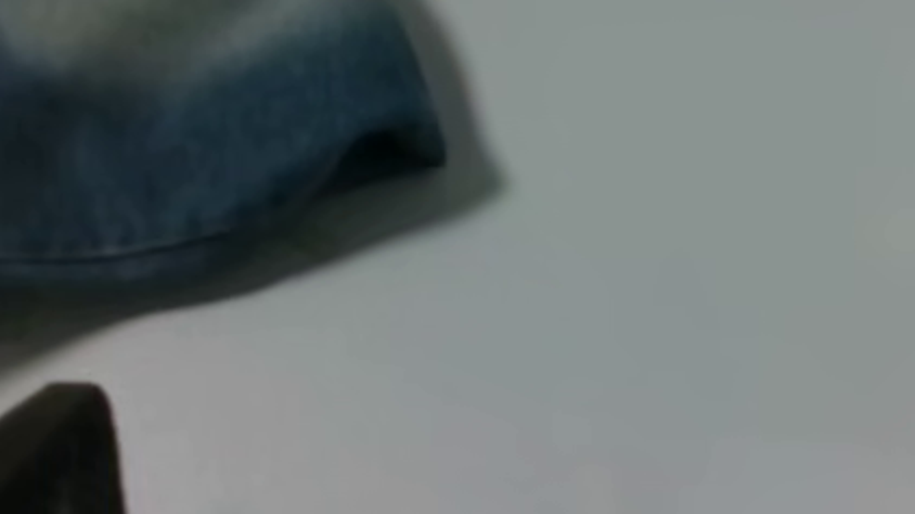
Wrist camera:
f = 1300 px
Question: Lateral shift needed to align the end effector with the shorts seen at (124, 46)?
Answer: 16.8 cm to the left

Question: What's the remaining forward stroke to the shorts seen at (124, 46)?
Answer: 36.3 cm

